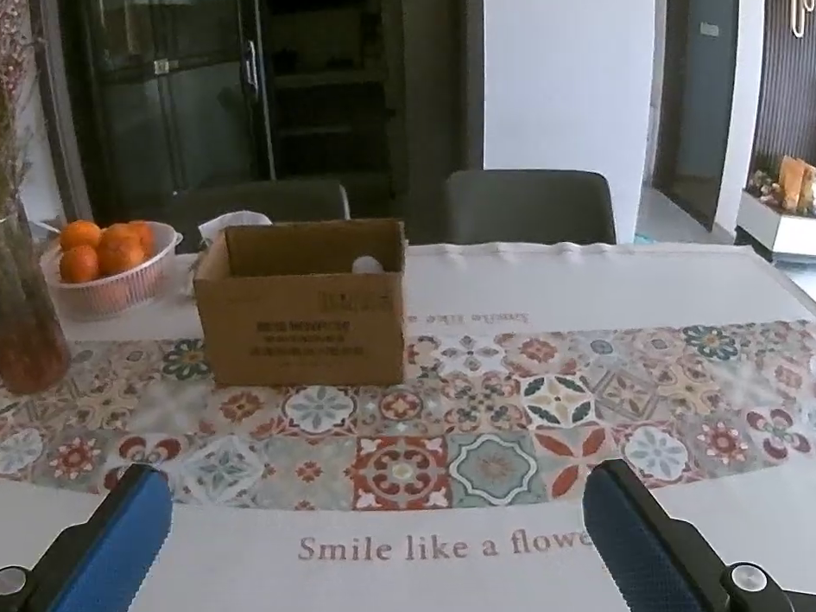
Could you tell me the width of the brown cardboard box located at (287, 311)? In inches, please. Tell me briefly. The brown cardboard box located at (287, 311) is roughly 9.0in across.
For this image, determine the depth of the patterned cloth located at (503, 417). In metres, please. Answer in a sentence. Along the camera's viewing axis, the patterned cloth located at (503, 417) is 0.573m out.
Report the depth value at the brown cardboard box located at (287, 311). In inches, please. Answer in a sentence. From the lens, the brown cardboard box located at (287, 311) is about 22.7in away.
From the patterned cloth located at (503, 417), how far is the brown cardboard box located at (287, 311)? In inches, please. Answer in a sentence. The vector from the patterned cloth located at (503, 417) to the brown cardboard box located at (287, 311) has a length of 10.4in.
